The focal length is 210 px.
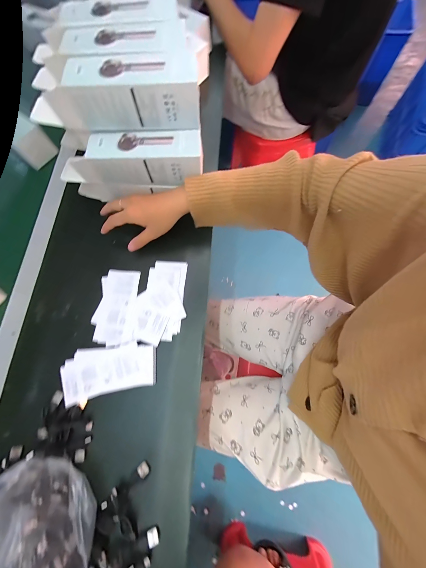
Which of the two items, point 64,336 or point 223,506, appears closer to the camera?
point 64,336

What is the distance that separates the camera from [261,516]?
86.9 centimetres

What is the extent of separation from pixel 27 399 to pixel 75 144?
41.2 cm

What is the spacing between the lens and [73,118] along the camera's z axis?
292 mm

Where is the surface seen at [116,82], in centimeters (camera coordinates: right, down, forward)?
(-11.5, -23.9, 25.5)

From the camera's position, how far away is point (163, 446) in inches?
12.48

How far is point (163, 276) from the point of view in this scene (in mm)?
373

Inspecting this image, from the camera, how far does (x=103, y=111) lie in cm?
28.5

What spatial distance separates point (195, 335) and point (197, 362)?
0.04 m

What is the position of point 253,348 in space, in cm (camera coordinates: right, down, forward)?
(9.7, 15.4, 51.1)

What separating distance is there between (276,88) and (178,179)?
57.1cm

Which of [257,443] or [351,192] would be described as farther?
[257,443]

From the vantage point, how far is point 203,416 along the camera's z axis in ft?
1.42

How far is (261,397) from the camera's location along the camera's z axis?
0.46m

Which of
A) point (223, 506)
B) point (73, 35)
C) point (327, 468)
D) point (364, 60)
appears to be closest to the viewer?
point (73, 35)

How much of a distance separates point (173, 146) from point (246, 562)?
0.81m

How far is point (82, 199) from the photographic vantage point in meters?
0.41

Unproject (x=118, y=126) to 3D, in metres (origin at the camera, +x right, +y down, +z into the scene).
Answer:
(-0.133, -0.223, 0.304)

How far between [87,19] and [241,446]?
28.20 inches

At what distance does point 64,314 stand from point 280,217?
0.40 meters

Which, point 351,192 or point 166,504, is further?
point 166,504

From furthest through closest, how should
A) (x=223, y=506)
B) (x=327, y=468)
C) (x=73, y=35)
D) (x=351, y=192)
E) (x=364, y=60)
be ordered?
1. (x=223, y=506)
2. (x=364, y=60)
3. (x=327, y=468)
4. (x=73, y=35)
5. (x=351, y=192)

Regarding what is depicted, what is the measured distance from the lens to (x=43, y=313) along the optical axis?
0.36 m
